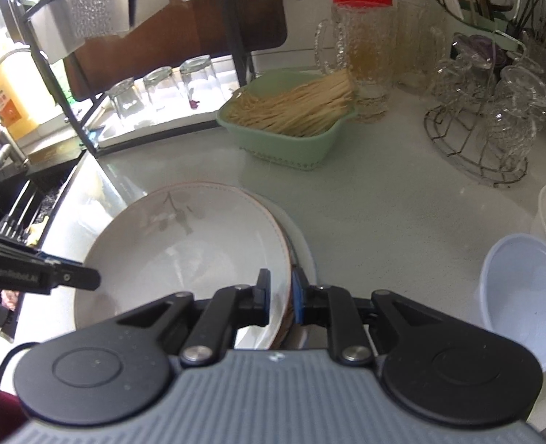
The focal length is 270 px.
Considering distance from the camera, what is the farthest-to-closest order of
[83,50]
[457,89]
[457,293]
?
[83,50] > [457,89] > [457,293]

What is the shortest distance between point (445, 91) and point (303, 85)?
0.596ft

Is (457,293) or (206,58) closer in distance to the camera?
(457,293)

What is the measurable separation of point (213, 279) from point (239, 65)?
0.839 ft

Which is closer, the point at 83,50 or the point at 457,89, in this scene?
the point at 457,89

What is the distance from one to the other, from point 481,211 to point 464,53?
18.7 cm

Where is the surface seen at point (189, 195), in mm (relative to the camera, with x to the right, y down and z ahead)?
(-68, -21, 212)

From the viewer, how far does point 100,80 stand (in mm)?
356

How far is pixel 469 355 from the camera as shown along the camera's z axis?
0.150 ft

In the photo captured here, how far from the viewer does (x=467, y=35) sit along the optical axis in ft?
0.812

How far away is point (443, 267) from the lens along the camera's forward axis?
20.4 cm

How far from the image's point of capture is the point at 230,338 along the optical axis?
68 millimetres

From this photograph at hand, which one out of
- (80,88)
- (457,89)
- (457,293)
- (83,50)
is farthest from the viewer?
(80,88)

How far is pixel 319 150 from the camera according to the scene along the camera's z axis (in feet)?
0.834

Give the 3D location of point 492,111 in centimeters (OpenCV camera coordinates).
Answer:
(23.1, -11.3, 19.3)

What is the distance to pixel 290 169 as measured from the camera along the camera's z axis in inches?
11.86

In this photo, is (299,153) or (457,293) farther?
(299,153)

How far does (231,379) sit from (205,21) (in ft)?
1.422

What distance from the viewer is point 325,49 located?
16.35 inches

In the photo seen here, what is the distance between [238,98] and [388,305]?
0.967 ft

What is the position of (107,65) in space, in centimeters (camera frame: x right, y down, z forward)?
(-28.7, -26.3, 33.8)

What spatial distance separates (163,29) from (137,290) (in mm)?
379

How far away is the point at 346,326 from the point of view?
2.66 inches
